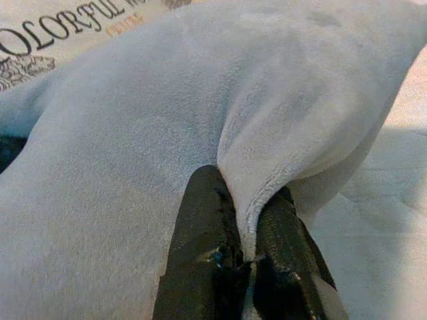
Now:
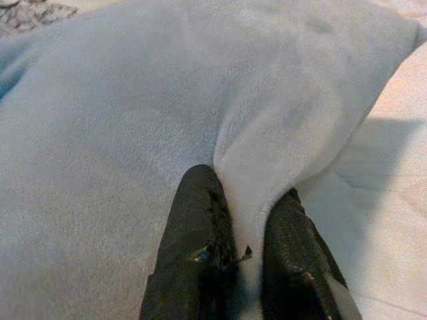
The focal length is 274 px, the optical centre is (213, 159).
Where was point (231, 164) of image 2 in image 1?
moved
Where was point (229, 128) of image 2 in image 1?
moved
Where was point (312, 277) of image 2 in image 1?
on the gripper
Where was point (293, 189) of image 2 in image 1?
on the gripper
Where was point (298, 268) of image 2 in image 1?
on the gripper
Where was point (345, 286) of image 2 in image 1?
on the gripper
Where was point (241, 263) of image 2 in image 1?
on the gripper
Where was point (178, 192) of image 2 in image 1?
on the gripper
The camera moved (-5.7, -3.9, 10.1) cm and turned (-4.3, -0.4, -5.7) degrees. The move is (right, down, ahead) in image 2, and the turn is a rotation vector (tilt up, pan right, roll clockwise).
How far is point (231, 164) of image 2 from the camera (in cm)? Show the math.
In image 1: it moved, so can't triangulate
Estimated depth ≈ 8.9 cm
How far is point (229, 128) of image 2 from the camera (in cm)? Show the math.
In image 1: it moved, so can't triangulate
Estimated depth ≈ 10.0 cm
